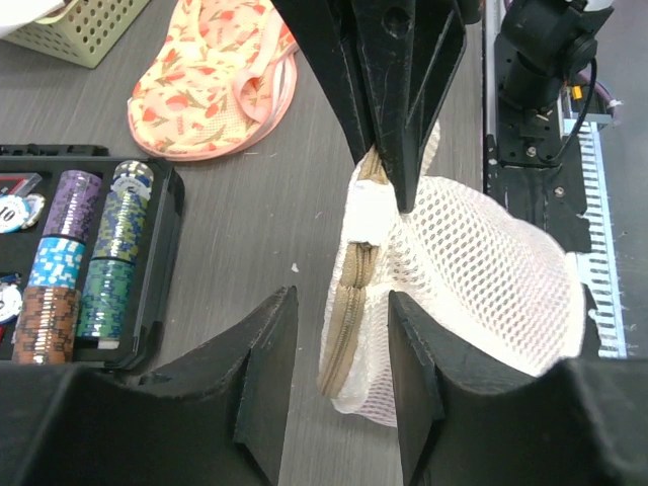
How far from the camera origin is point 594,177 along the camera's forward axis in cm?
46.7

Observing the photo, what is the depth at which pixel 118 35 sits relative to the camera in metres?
0.603

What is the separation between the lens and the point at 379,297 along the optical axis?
172 millimetres

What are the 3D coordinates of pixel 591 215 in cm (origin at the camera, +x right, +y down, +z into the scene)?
(28.6, -3.0, 45.0)

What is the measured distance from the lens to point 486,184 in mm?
480

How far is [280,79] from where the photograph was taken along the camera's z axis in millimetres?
536

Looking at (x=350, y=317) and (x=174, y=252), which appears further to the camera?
(x=174, y=252)

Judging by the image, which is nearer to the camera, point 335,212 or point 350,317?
point 350,317

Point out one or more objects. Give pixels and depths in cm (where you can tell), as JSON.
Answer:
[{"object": "peach floral garment", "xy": [213, 81], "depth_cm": 52.0}, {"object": "white mesh laundry bag", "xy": [485, 273]}]

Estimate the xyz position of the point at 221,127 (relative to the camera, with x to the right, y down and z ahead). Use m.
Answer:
(-0.116, -0.132, 0.505)

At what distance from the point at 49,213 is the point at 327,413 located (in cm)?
32.1

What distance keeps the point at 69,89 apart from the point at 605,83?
0.677 m

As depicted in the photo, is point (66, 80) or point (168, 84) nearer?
point (168, 84)

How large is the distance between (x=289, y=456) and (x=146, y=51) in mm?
534

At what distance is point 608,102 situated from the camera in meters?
0.504

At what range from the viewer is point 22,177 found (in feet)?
1.507

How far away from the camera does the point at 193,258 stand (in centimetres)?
46.9

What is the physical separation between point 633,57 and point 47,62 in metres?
0.764
